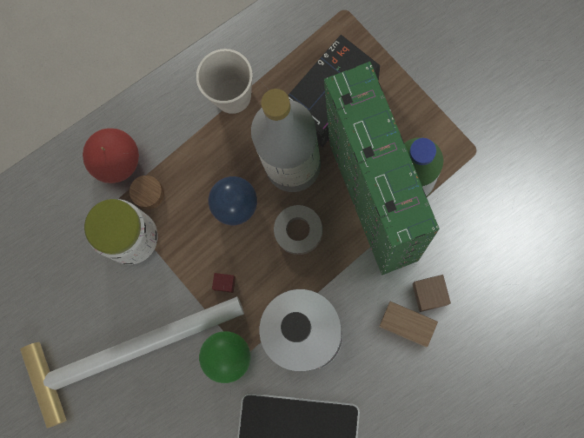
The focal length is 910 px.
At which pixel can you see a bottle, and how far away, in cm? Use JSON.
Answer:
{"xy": [286, 142], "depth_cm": 103.0}

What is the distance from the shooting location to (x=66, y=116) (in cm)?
227.8

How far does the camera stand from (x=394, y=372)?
3.935 ft

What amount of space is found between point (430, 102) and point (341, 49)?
152 mm

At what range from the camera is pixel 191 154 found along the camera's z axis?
1.262 meters

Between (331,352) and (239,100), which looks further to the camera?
(239,100)

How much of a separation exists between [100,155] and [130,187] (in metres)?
0.065

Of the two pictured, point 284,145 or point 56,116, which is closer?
point 284,145

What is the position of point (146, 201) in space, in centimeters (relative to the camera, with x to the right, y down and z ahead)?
(-19.6, -2.4, 123.4)

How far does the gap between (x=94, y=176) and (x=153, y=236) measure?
0.374 ft

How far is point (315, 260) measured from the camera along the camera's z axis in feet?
4.029

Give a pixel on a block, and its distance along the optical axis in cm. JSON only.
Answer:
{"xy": [408, 324], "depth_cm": 117.8}

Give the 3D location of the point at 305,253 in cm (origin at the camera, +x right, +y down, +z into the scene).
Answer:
(1.8, 4.6, 122.5)

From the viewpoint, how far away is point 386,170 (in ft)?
3.090

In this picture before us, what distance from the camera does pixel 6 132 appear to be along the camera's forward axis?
2281 mm

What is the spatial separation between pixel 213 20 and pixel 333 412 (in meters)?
1.361

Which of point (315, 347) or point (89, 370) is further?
point (89, 370)

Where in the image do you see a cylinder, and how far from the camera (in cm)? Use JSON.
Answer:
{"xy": [147, 192], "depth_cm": 123.5}

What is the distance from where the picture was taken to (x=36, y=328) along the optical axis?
123.8 cm

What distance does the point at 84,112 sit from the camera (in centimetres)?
227.7
